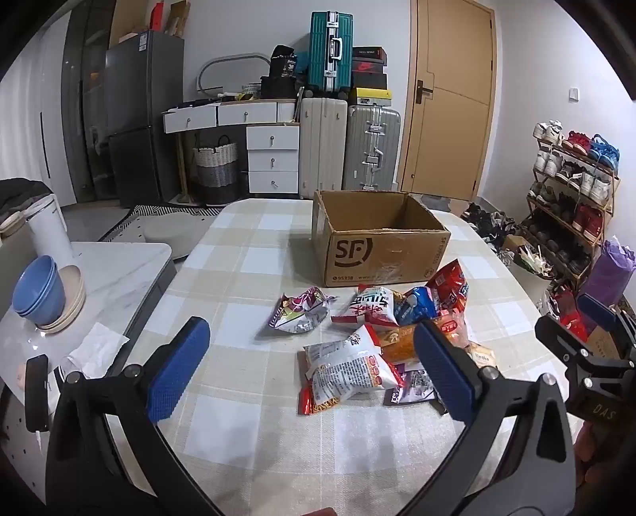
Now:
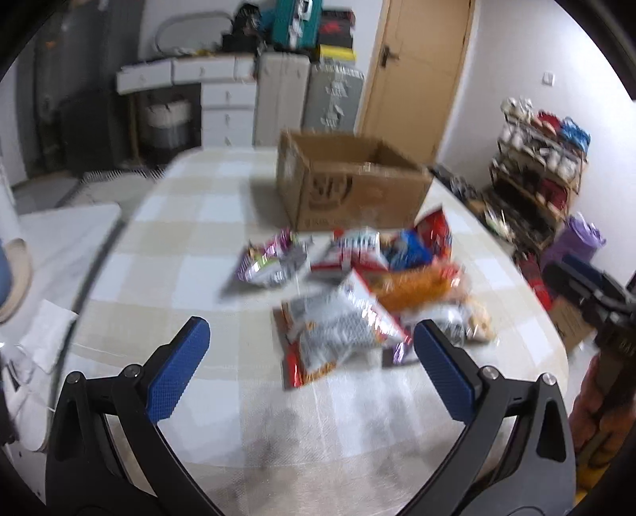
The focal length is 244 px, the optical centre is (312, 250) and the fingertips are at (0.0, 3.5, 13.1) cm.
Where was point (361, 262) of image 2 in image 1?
[373, 316]
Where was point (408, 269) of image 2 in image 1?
[414, 323]
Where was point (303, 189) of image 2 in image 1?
[329, 249]
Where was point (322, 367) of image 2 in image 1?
[328, 401]
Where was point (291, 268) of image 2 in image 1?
[314, 320]
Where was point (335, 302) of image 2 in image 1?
[342, 350]
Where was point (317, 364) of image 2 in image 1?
[324, 398]
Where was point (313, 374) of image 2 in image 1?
[320, 406]
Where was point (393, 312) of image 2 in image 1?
[396, 360]
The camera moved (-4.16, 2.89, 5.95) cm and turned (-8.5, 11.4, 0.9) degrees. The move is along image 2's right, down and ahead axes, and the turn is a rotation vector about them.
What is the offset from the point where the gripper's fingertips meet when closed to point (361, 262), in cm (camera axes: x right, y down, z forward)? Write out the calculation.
In image 1: (373, 316)
Lens distortion: small
With the camera's turn undone = (373, 316) rotated by (8.5, -11.4, -0.9) degrees = (323, 276)
Shift in x = 323 - 361 = -38 px
Pixels from centre = 323 - 312 = 11 px
Depth = (focal length * move right - pixels from centre * move ahead) / shift = (244 * (-4.16) - 11 * 5.95) / (-38) = (-1015.04 - 65.45) / (-38) = -1080.49 / (-38) = 28.4 cm
Right of the camera = (x - centre x) * depth / focal length = (361 - 312) * 28.4 / 244 = 5.7 cm
Down from the camera = (y - centre y) * depth / focal length = (262 - 250) * 28.4 / 244 = 1.4 cm
From the fingertips = (right, down, depth) - fingertips = (5.7, 1.4, 28.4) - (0.0, 3.5, 13.1) = (5.7, -2.1, 15.3) cm
Is that point where the fingertips would close? no
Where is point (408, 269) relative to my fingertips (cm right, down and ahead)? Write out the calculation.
In image 1: (414, 323)
Lens distortion: too large to triangulate
Depth ≈ 29.3 cm
Right of the camera ≈ 12.2 cm
Down from the camera ≈ 2.4 cm
From the fingertips = (right, down, depth) - fingertips = (12.2, 2.4, 29.3) - (0.0, 3.5, 13.1) = (12.2, -1.1, 16.2) cm
Is that point where the fingertips would close? no
